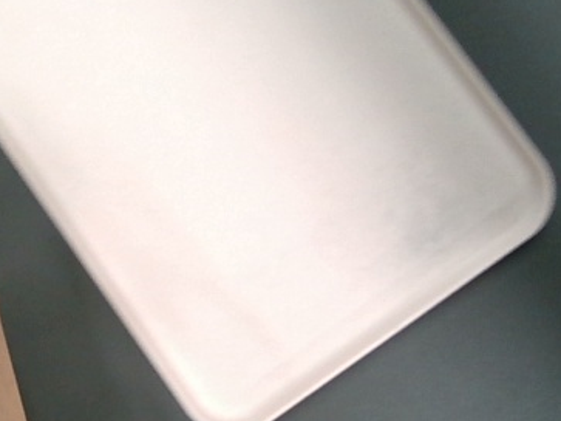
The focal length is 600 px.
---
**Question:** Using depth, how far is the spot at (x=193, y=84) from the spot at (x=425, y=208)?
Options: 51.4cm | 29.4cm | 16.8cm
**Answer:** 16.8cm

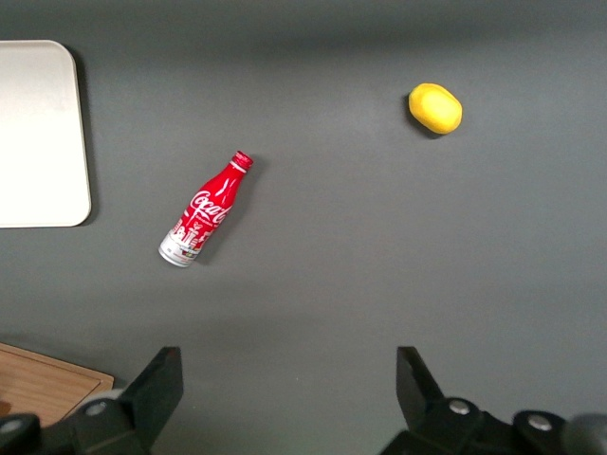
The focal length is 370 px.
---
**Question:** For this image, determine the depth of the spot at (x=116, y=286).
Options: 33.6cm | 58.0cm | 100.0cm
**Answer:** 58.0cm

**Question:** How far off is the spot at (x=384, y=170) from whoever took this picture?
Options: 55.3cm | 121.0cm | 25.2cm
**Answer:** 55.3cm

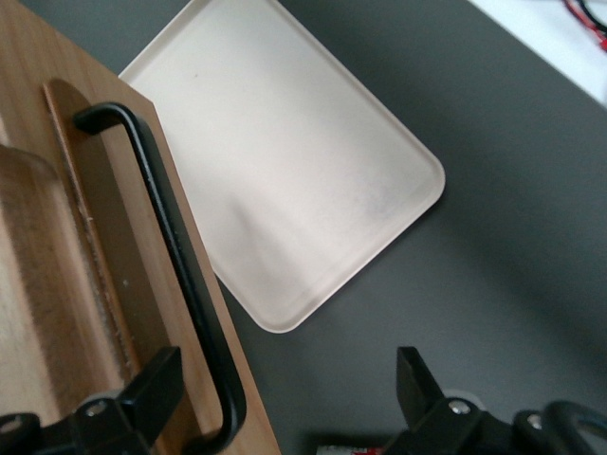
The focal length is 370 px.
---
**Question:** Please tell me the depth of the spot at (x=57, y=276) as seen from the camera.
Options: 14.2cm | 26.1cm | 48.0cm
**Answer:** 14.2cm

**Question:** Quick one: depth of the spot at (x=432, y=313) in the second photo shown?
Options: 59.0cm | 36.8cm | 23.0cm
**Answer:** 59.0cm

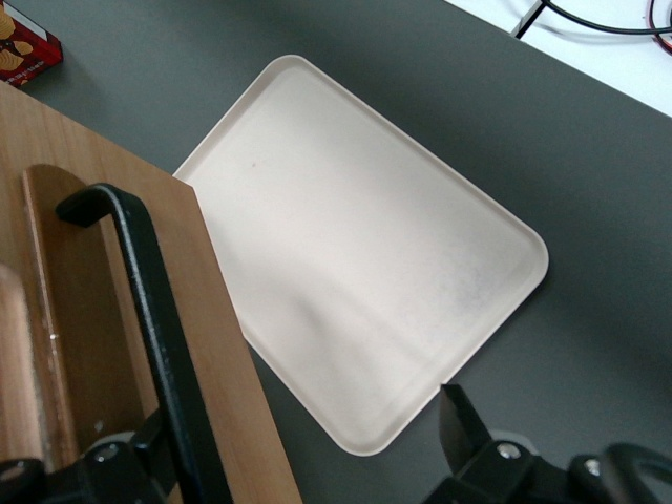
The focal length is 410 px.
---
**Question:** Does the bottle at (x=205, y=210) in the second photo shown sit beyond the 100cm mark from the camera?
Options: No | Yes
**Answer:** No

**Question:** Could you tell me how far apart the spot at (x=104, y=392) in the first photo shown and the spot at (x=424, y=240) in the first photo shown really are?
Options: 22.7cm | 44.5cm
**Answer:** 22.7cm

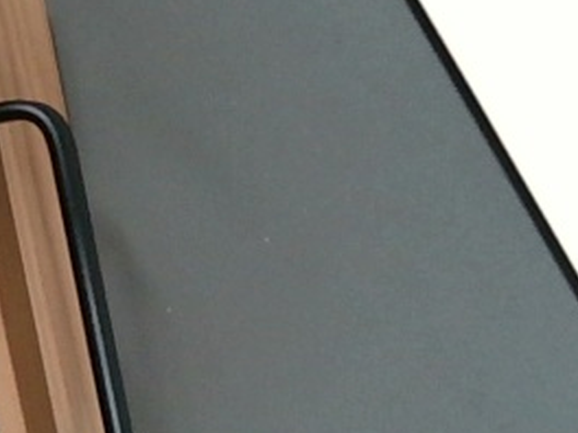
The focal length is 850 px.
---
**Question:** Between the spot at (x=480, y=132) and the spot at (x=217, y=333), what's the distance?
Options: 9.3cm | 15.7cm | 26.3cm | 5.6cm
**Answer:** 15.7cm

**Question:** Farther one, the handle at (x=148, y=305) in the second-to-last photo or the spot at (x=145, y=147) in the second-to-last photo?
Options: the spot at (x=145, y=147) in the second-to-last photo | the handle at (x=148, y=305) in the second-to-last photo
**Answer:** the spot at (x=145, y=147) in the second-to-last photo

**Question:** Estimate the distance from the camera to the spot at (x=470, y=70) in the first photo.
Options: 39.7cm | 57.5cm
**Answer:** 39.7cm

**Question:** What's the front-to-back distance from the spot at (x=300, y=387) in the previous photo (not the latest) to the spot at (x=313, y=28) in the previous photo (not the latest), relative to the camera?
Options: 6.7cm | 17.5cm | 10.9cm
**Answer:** 6.7cm

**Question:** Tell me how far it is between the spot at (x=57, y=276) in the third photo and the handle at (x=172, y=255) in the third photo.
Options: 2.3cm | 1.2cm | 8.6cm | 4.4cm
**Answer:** 4.4cm

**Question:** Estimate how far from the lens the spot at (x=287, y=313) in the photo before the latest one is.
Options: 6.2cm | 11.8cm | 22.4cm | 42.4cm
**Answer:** 42.4cm

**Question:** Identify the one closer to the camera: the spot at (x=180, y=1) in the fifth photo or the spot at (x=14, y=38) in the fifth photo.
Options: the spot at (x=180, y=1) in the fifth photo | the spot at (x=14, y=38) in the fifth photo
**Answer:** the spot at (x=14, y=38) in the fifth photo

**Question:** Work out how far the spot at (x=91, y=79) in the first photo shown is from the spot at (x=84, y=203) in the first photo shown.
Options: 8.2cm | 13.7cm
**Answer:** 8.2cm

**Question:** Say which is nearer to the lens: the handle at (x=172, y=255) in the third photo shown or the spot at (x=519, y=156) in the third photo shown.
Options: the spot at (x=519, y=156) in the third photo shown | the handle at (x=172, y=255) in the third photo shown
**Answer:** the handle at (x=172, y=255) in the third photo shown

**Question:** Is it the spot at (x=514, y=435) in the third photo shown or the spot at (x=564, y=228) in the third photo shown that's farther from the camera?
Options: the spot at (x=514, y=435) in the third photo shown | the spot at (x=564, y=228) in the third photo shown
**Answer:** the spot at (x=564, y=228) in the third photo shown

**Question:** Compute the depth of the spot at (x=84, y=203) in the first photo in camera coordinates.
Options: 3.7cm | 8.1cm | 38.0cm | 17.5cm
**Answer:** 38.0cm

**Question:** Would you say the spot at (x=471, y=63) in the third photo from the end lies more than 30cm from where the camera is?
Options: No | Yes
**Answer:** Yes

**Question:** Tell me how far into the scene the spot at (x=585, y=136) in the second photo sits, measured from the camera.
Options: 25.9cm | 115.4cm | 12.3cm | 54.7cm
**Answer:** 54.7cm

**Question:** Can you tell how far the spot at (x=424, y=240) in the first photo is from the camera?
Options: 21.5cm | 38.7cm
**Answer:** 38.7cm

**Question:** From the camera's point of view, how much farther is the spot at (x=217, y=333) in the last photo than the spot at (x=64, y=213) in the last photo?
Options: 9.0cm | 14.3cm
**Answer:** 14.3cm

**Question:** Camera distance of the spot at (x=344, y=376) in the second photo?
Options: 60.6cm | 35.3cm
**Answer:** 60.6cm

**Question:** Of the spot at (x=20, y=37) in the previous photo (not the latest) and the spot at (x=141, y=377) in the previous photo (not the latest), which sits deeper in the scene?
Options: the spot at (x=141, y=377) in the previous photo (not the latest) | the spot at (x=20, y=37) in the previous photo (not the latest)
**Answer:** the spot at (x=20, y=37) in the previous photo (not the latest)

